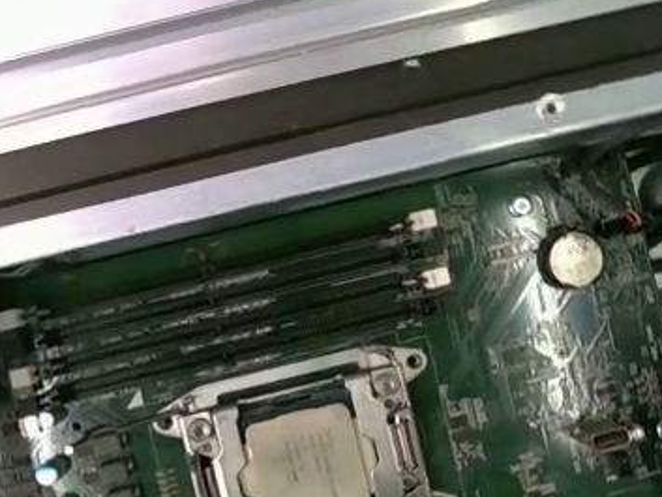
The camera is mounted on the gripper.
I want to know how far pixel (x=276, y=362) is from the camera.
27.0 cm
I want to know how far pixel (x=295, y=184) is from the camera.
12.5 cm
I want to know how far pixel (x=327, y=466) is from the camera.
26.3 cm
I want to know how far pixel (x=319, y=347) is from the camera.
27.2 cm
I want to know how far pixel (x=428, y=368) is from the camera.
27.6 cm
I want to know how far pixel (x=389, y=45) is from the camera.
30.3 cm
